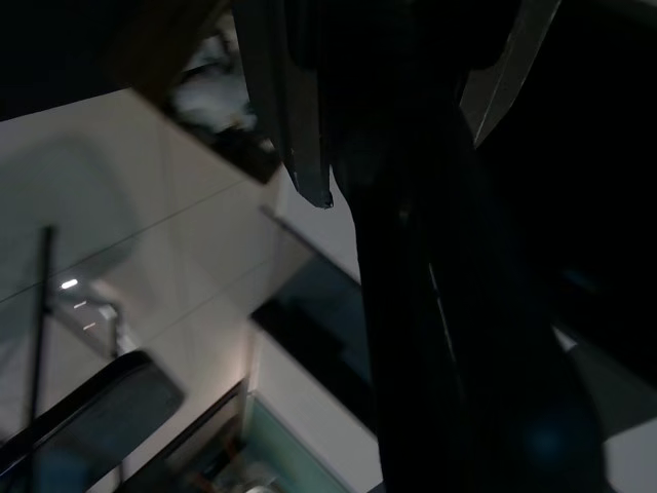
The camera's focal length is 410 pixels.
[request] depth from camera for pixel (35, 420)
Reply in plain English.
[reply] I'd say 66.6 centimeters.
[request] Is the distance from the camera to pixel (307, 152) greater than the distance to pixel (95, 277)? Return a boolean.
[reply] false
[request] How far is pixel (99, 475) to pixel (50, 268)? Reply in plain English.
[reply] Around 45.4 centimeters.
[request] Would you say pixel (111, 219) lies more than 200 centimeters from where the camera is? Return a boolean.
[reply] false
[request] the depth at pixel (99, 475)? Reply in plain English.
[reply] 86.2 centimeters, roughly.
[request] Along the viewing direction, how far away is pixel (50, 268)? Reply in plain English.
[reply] Close to 84.0 centimeters.
